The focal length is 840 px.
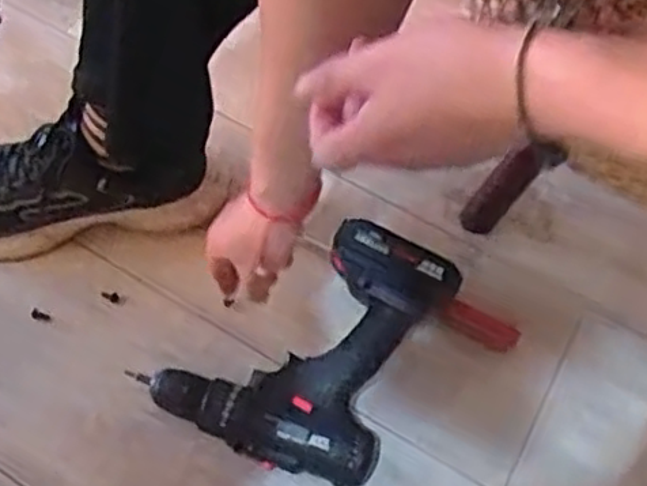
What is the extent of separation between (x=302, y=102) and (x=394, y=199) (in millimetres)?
302

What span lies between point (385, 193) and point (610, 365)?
9.69 inches

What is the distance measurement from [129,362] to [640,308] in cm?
45.8

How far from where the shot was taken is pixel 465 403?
728 millimetres

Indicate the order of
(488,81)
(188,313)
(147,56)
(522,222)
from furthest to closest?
1. (522,222)
2. (188,313)
3. (147,56)
4. (488,81)

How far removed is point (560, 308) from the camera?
30.67 inches

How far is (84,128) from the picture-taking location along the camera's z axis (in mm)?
674

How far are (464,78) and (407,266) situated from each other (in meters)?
0.369

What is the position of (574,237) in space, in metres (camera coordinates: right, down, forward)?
(0.236, -0.006, 0.827)

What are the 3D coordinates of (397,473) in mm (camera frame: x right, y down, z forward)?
(59, 185, 694)

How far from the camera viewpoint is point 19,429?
0.666 metres

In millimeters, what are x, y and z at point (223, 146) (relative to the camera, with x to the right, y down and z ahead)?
(-89, -86, 738)

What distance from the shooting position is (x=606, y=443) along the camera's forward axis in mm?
725

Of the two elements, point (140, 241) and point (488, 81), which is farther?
point (140, 241)

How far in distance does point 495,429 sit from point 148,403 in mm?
290

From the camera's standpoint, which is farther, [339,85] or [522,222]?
[522,222]

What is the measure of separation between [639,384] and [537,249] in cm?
14.6

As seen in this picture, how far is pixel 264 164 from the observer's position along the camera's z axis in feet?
1.766

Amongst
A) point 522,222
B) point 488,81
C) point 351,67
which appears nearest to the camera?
point 488,81

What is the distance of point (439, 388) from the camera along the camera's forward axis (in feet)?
2.390

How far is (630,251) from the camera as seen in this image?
0.825m

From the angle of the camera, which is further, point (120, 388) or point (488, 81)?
point (120, 388)

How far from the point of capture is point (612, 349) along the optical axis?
764mm
